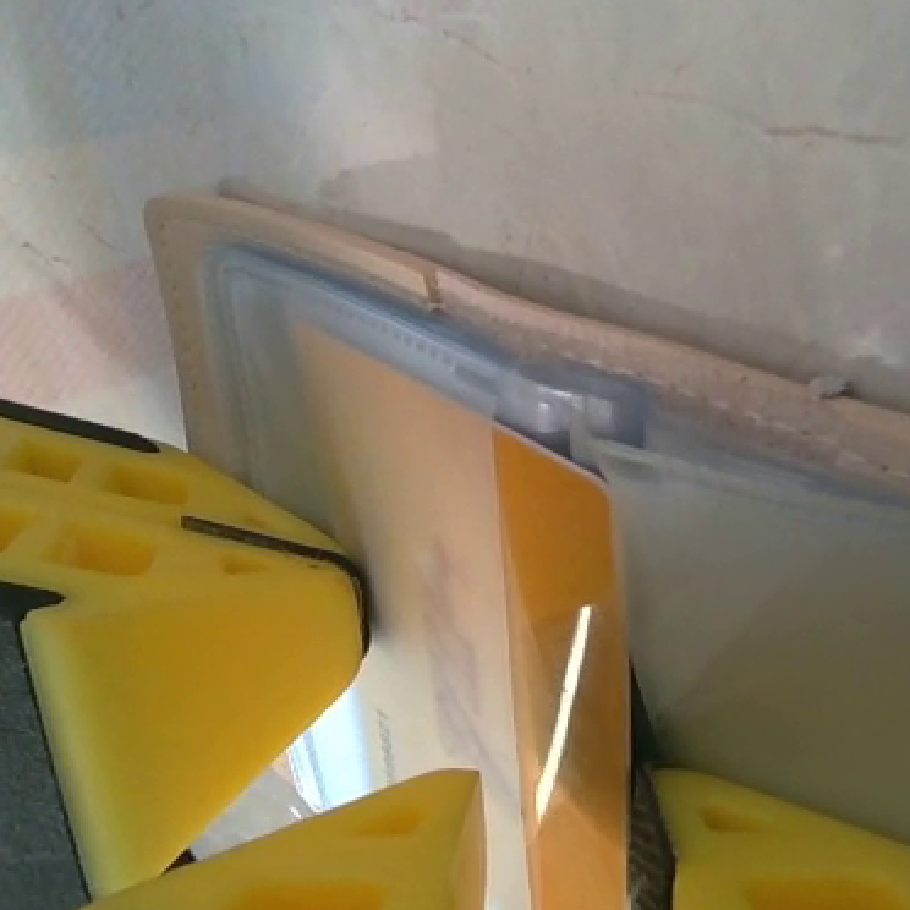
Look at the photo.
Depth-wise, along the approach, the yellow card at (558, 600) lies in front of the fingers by 0.6 cm.
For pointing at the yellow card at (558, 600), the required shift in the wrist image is up.
